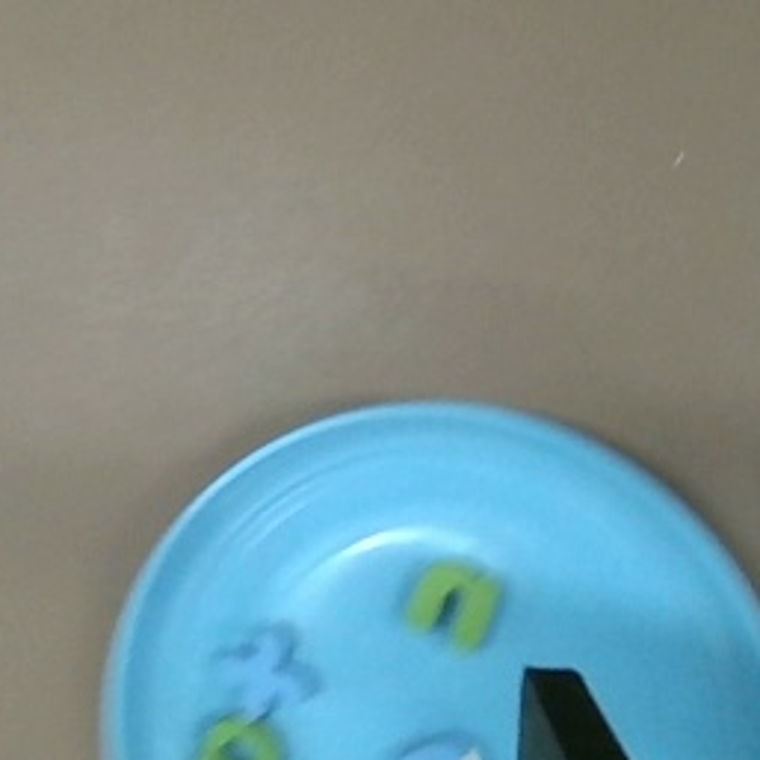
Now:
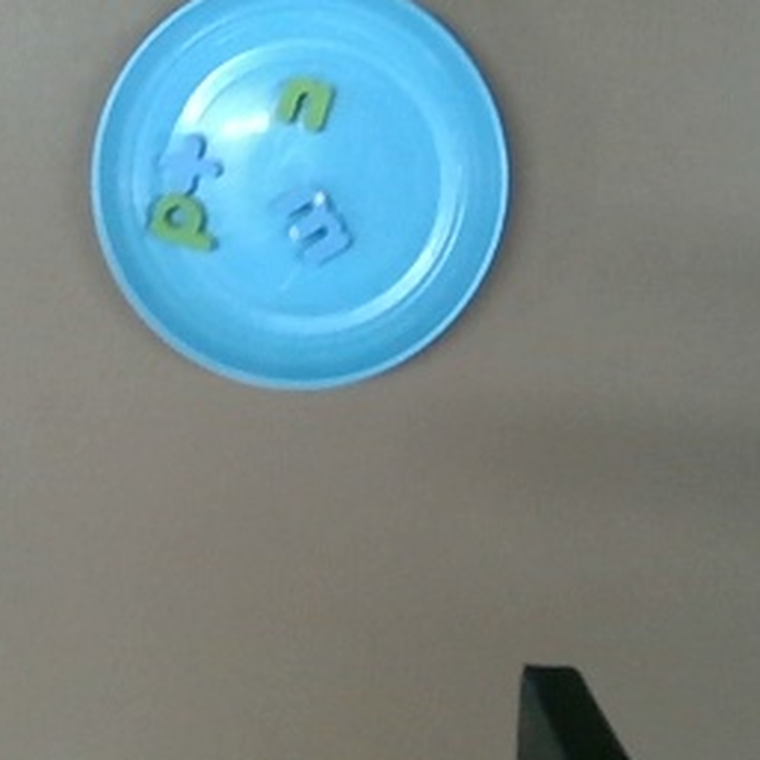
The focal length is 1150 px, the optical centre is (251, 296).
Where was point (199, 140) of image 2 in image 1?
[289, 633]
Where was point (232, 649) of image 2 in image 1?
out of view
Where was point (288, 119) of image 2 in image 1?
[429, 623]
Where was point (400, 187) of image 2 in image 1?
out of view
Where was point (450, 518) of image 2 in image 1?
out of view
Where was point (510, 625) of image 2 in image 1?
out of view
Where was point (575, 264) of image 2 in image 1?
out of view
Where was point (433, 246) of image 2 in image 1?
out of view
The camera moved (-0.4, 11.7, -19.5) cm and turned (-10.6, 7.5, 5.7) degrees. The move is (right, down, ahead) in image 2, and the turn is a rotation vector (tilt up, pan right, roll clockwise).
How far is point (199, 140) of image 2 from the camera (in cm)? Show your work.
Match in image 1: (289, 633)
Lens distortion: small
With the camera's turn undone = (289, 633) rotated by (10.6, -7.5, -5.7) degrees = (161, 414)
Disparity in y = 414 - 140 = 274 px
Pixels from centre = 414 - 296 = 118 px
Depth = (focal length × move down - pixels from centre × move ahead) / disparity = (1150 × 11.7 - 118 × (-19.5)) / 274 = (13455 - (-2301)) / 274 = 15756 / 274 = 57.5 cm
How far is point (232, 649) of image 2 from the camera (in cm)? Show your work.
Match in image 1: out of view, so can't triangulate
Depth by eye ≈ 60.9 cm
